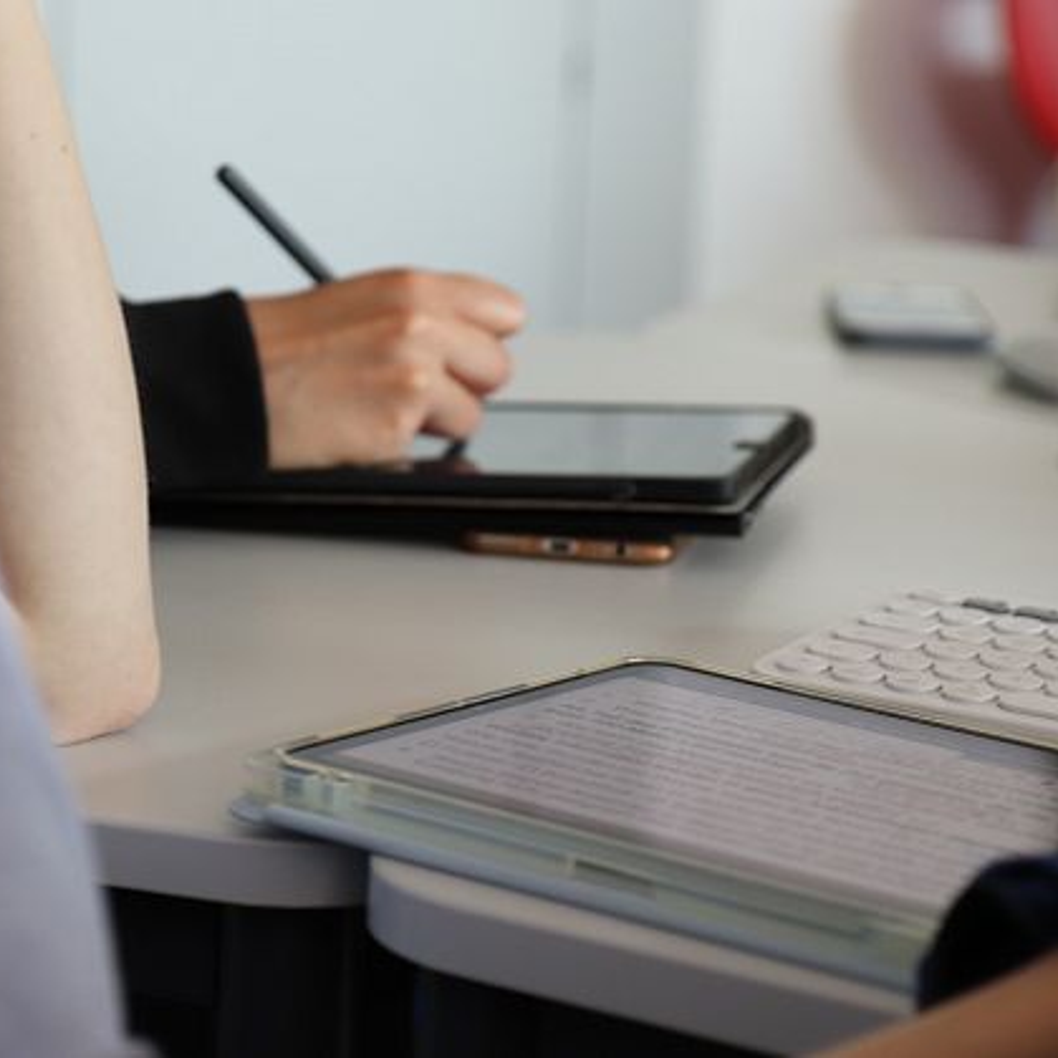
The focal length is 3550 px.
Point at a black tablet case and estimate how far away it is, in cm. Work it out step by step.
Location: (475, 508)
Edges: (152, 513), (768, 493)
Span in pixels = √((768 − 152)² + (513 − 493)²) = 616 px
Physical span ≈ 23.4 cm
Depth = focal length × physical span / span in pixels = 3550 × 23.4 / 616 = 134.9 cm
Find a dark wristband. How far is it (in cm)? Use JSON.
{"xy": [1046, 910], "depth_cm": 84.5}
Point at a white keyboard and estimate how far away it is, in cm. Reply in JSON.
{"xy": [1023, 672], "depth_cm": 116.0}
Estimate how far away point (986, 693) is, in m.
1.134
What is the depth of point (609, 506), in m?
1.320
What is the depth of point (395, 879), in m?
0.980
